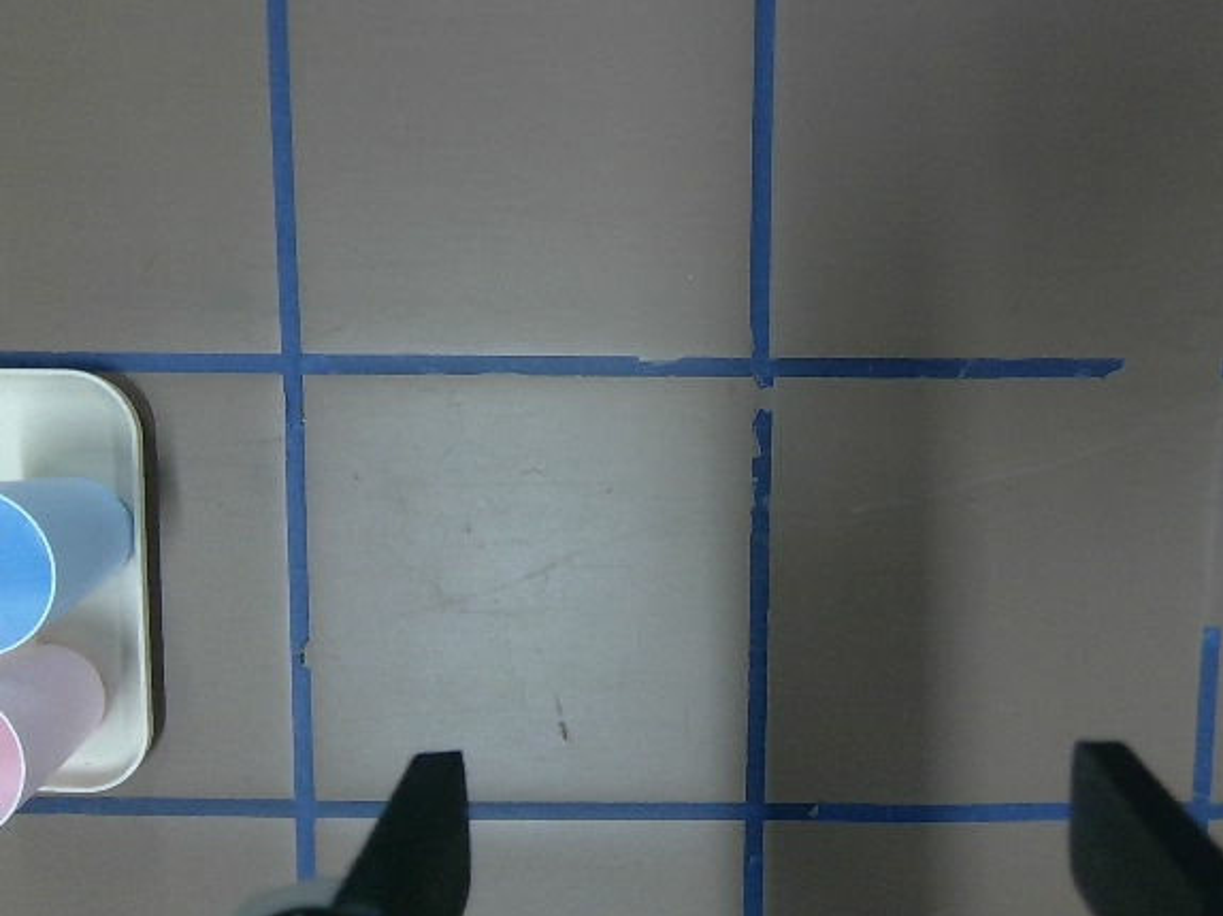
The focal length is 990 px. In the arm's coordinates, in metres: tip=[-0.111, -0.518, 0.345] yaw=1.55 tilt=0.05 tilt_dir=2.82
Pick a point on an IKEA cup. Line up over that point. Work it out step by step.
IKEA cup: pixel (64, 525)
Where the gripper would land: (707, 482)
Gap right in the picture: about -0.295 m
Gap up in the picture: about -0.006 m
Picture right, in the arm's axes = (cos(yaw), sin(yaw)) = (cos(1.55), sin(1.55)) = (0.021, 1.000)
Picture up, in the arm's axes = (-sin(yaw), cos(yaw)) = (-1.000, 0.021)
Move = gap right * picture right + gap up * picture up = -0.295 * (0.021, 1.000) + (-0.006) * (-1.000, 0.021) = (0.000, -0.295) m
Goal = tip + move = (-0.111, -0.518) + (0.000, -0.295) = (-0.111, -0.813) m
Length of the move = sqrt(0.000^2 + (-0.295)^2) = 0.295 m
Already lined up (within 0.02 m)? 0.295 >= 0.02, so no
